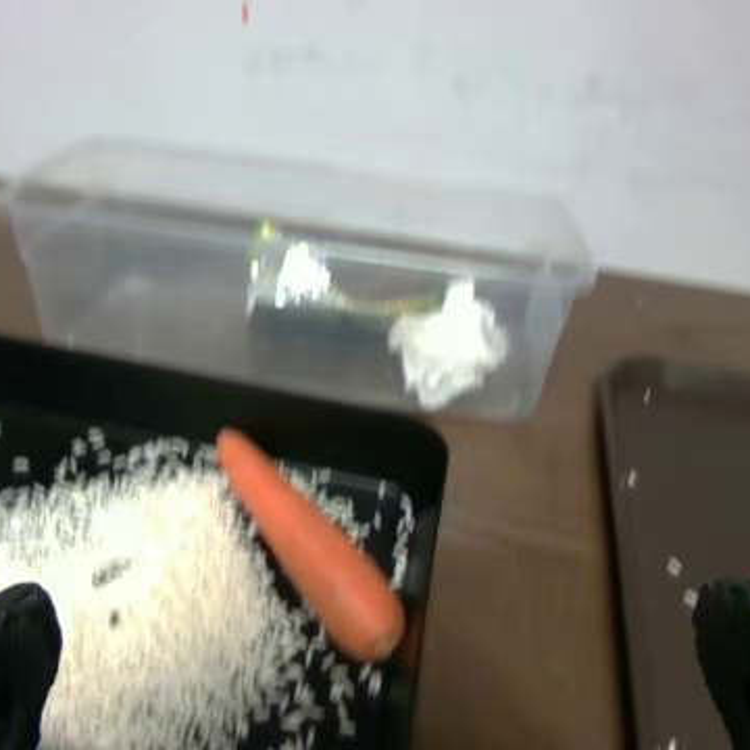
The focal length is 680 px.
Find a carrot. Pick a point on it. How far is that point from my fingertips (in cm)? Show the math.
Where the fingertips would meet: at (373, 615), depth ~ 9.5 cm
Carrot: at (340, 582), depth ~ 25.9 cm
Forward = object depth - fingertip depth = 25.9 - 9.5 = 16.4 cm
Right of the fingertips ~ -1.4 cm
Down from the fingertips ~ 4.5 cm
Straight-line distance = sqrt(forward**2 + right**2 + down**2) = sqrt(16.4**2 + (-1.4)**2 + 4.5**2) = 17.1 cm
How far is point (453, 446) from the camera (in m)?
0.378
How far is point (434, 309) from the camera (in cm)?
35.6
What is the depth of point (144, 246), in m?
0.350
